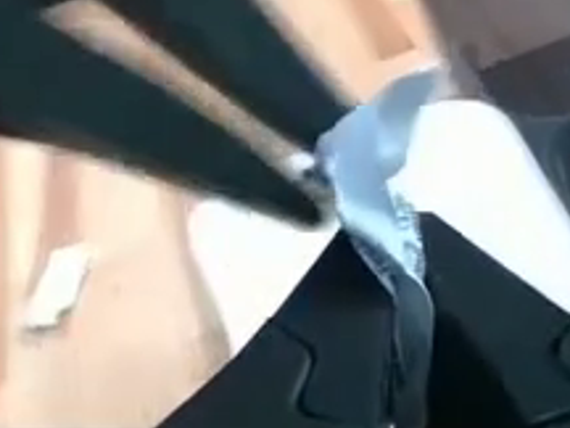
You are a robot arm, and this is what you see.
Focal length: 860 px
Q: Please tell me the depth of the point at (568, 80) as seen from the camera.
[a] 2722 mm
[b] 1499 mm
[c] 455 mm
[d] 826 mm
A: c
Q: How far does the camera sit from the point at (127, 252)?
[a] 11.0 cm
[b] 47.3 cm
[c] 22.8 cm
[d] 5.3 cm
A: b
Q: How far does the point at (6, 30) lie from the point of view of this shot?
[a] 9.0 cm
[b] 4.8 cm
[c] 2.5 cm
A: a
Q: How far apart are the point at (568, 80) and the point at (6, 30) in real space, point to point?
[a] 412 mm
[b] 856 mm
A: a
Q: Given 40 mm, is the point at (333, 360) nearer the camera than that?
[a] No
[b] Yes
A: a
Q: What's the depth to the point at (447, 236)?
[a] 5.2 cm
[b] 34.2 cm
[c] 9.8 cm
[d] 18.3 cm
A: c
